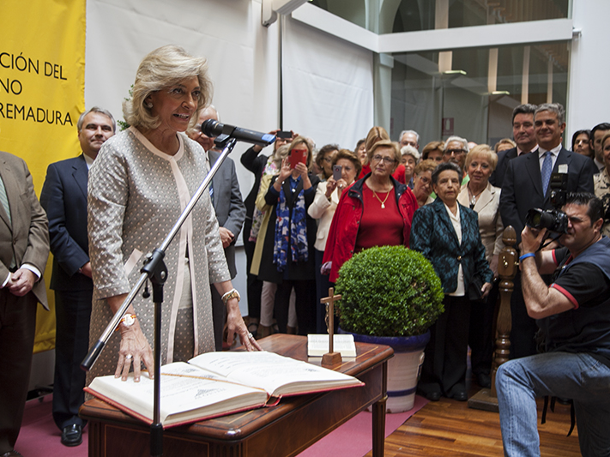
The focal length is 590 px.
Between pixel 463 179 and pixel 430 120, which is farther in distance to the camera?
pixel 430 120

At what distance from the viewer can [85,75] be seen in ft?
13.1

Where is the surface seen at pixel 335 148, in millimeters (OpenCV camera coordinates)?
(261, -693, 5093)

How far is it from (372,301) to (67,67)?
2341 mm

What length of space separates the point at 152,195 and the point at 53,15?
2475 millimetres

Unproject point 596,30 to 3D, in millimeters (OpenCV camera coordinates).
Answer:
(3191, -2168, 6406)

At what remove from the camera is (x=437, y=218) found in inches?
146

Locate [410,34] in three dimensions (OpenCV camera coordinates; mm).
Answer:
(1312, -2412, 7292)

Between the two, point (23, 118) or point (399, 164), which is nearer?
point (23, 118)

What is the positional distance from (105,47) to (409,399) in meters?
3.13

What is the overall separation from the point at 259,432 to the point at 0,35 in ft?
9.45

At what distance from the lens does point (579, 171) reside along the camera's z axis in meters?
3.72

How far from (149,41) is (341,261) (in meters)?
2.29

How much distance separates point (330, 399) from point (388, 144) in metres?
2.55

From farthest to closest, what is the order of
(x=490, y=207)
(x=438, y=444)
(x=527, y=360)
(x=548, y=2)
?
(x=548, y=2), (x=490, y=207), (x=438, y=444), (x=527, y=360)

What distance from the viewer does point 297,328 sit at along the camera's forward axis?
191 inches

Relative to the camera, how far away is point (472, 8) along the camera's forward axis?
701 cm

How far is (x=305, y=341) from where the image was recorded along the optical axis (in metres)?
2.06

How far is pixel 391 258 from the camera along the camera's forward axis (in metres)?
3.35

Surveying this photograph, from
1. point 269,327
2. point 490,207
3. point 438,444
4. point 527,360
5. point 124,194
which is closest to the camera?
point 124,194

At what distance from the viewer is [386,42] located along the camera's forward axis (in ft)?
24.3

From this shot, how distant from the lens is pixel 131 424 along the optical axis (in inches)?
51.0

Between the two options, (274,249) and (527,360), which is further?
(274,249)
